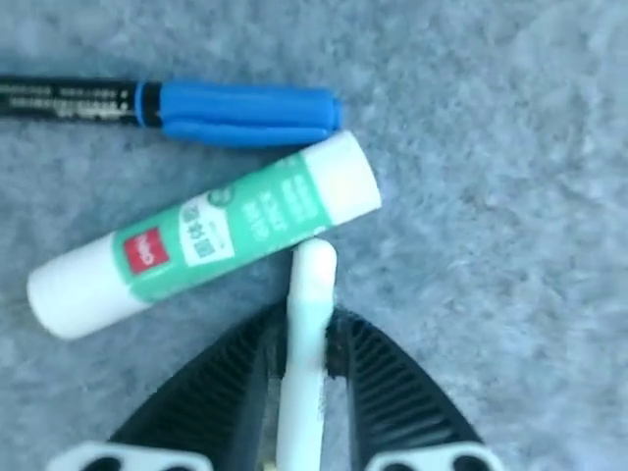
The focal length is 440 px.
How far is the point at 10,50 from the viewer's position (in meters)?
0.105

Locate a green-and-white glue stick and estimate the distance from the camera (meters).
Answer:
(207, 235), 0.097 meters

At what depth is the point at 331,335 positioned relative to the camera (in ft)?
0.366

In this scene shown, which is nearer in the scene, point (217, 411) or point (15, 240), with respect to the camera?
point (217, 411)

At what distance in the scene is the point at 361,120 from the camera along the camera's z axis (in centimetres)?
11.1

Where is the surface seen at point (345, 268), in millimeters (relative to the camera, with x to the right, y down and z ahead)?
(5, 9, 117)

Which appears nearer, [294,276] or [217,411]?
[217,411]

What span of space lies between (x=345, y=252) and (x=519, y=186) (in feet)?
0.158

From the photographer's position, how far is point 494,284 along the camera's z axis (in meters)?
0.119

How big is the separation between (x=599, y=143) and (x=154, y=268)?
0.114 meters

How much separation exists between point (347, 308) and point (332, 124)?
4.8 centimetres

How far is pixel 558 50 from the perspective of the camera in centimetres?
11.0

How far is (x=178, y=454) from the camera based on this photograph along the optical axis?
7.2cm

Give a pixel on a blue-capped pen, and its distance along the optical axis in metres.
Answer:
(235, 108), 0.099 metres

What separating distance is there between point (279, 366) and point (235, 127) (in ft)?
0.194

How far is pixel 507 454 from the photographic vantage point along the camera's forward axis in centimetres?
12.8

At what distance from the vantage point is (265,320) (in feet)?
0.370

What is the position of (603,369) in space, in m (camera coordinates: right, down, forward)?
(0.078, 0.038, 0.125)

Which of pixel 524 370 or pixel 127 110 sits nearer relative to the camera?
pixel 127 110
